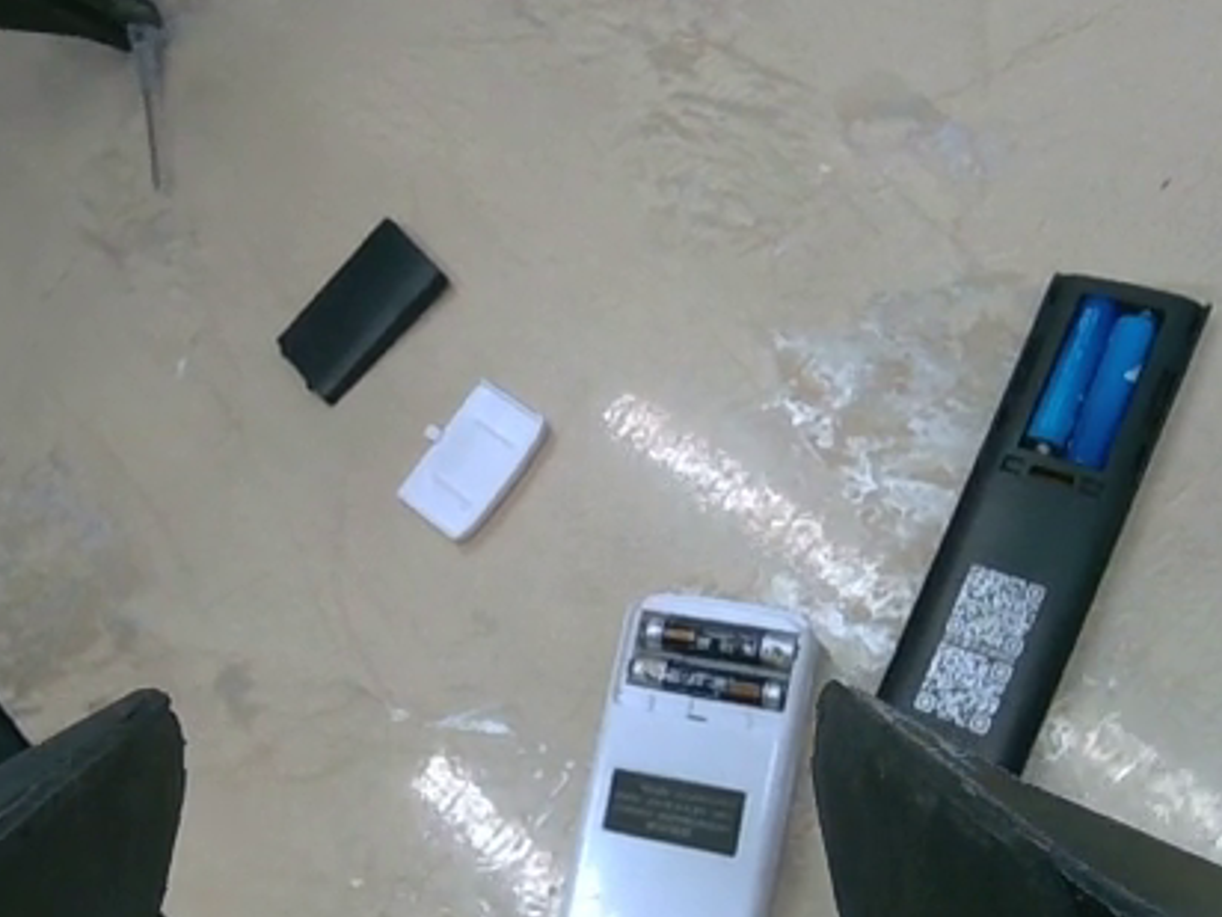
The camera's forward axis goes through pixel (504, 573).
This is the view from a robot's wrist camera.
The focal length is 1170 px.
**Question:** Taking the camera as the origin, where is the white remote? Express it as x, y, z in cm along x right, y down, z forward.
**Answer:** (5.5, 3.6, 31.8)

**Question:** The camera defines the axes x right, y down, z forward. What's the position of the grey battery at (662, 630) relative to it in cm?
**Answer:** (4.5, 1.6, 32.9)

